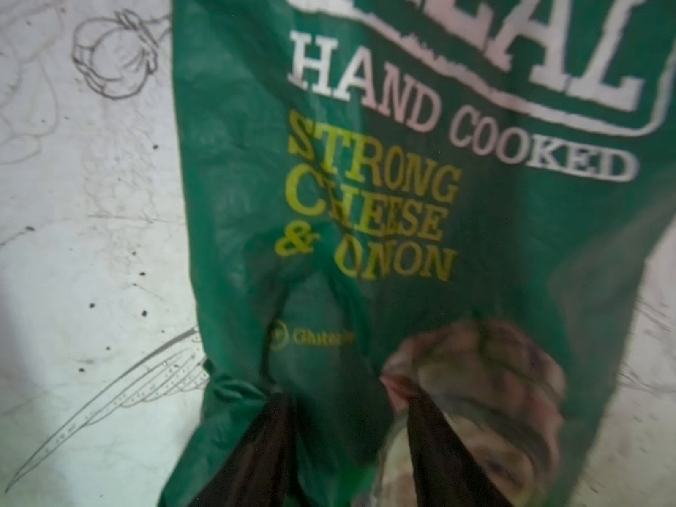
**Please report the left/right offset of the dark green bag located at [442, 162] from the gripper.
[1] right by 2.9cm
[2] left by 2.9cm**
1

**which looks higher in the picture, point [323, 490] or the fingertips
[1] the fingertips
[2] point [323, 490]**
1

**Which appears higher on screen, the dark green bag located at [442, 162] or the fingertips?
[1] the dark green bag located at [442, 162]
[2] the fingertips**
1

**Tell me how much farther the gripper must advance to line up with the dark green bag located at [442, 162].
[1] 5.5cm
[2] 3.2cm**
2

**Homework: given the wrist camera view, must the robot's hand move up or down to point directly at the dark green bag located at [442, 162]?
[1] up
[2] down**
1

